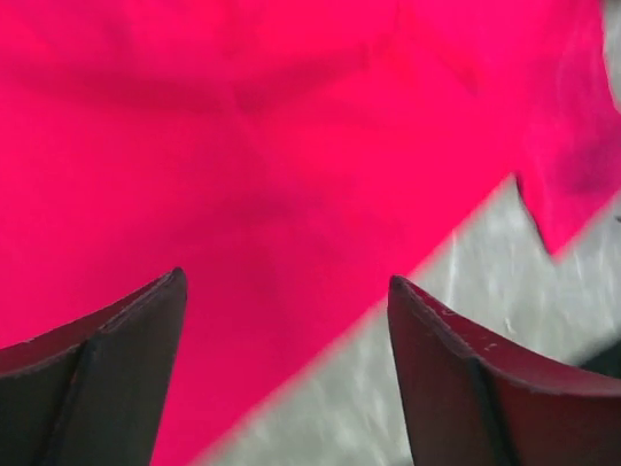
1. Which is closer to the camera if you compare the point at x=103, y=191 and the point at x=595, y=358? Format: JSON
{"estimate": "point at x=103, y=191"}
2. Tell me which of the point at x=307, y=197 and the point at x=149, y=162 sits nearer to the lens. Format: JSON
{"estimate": "point at x=149, y=162"}
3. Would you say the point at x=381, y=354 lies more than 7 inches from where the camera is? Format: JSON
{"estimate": true}
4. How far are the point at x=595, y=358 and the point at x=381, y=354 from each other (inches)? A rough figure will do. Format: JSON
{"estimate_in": 11}
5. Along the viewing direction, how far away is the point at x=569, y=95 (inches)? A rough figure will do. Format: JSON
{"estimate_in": 18}
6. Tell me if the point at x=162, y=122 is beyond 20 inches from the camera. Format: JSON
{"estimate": false}
